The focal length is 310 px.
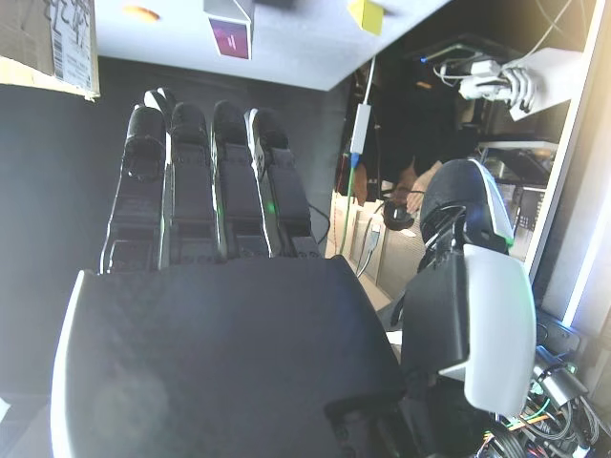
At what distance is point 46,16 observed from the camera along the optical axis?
0.679 ft

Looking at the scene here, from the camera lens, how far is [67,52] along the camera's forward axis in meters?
0.239

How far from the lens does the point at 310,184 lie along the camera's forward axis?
3.460 ft

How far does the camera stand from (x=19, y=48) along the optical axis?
18.2 centimetres

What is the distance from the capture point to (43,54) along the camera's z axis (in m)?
0.208
